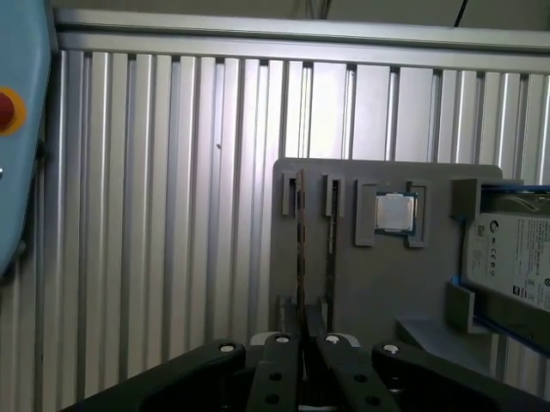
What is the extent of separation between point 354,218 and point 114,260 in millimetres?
222

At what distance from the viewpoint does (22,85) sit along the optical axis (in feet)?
0.865

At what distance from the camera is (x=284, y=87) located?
1.004ft

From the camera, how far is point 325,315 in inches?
11.66

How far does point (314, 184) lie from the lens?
0.302m

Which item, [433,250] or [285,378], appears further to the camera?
[433,250]

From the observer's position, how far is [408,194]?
0.957ft

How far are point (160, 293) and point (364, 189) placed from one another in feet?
0.681

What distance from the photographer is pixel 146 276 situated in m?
0.313

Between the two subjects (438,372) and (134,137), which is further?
(134,137)

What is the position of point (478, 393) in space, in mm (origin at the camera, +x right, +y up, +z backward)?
(49, -45, -82)

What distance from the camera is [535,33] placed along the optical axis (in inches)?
11.83

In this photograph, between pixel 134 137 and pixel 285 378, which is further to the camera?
pixel 134 137

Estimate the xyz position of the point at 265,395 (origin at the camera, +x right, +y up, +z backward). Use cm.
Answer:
(-0.3, -4.5, -8.2)

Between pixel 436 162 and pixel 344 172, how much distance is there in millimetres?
83

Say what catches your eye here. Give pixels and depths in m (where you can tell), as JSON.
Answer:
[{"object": "silver hard drive", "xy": [515, 257], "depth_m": 0.238}, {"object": "square processor chip", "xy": [396, 213], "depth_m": 0.294}, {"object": "grey tray", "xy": [378, 283], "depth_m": 0.306}, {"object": "ram", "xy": [298, 249]}]

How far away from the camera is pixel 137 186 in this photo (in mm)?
308

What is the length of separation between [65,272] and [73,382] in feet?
0.345
